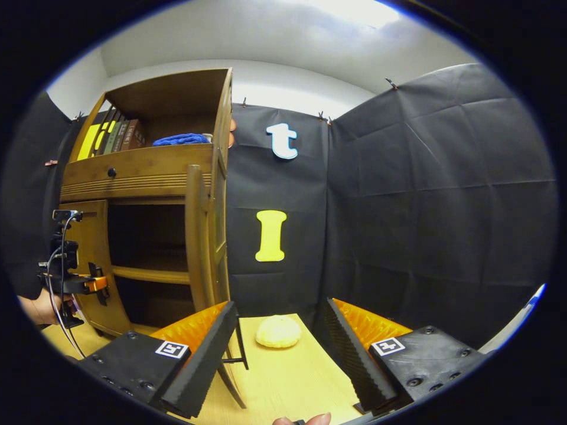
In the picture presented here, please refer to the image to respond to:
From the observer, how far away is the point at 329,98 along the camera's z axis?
1.364 metres

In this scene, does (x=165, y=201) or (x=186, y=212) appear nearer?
(x=186, y=212)

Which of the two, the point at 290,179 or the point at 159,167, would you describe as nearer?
the point at 159,167

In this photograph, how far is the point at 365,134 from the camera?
0.892 m

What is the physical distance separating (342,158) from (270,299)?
1068mm

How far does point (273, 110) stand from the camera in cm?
113.2

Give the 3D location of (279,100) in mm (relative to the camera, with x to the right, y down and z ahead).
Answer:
(-21, -949, 1177)

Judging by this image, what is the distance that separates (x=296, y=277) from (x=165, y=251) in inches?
30.14

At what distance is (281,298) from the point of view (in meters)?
1.053

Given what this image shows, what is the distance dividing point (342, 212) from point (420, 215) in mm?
492

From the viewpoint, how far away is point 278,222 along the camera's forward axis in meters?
1.065

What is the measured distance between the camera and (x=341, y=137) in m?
1.105

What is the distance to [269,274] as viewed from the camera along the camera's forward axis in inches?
40.63

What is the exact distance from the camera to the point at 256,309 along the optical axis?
39.25 inches

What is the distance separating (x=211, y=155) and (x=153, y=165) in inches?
6.19

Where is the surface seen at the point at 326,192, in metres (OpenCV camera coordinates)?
(0.280, -0.147, 1.205)

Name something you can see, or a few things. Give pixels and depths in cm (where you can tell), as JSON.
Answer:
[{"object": "pale wooden bench", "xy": [287, 378]}, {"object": "blue cloth", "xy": [182, 139], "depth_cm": 47.3}]

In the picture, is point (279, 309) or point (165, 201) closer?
point (165, 201)
